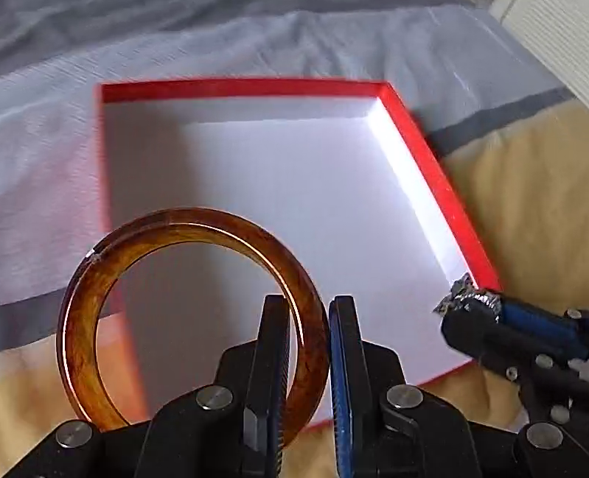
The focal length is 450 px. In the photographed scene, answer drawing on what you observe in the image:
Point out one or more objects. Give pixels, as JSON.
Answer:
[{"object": "amber bangle", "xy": [152, 239]}]

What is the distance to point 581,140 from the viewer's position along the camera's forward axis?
0.44m

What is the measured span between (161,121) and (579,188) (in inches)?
15.07

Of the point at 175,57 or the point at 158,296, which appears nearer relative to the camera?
the point at 158,296

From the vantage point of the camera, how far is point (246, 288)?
24.6 cm

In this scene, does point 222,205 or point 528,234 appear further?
point 528,234

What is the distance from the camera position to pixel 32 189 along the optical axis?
23.4 centimetres

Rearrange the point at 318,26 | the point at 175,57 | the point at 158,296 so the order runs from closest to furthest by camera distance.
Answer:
1. the point at 158,296
2. the point at 175,57
3. the point at 318,26

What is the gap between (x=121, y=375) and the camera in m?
0.20

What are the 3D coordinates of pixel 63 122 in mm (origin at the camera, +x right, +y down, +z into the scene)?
(-153, -73, 265)

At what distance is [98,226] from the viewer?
23.7cm

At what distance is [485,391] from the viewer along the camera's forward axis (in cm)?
25.0

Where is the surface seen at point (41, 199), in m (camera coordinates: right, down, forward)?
(-0.146, -0.020, 0.233)

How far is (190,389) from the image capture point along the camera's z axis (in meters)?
0.21

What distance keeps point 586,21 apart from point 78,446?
133.8cm

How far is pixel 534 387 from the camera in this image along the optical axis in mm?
134

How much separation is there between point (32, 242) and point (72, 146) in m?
0.07

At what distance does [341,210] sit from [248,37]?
0.586 feet
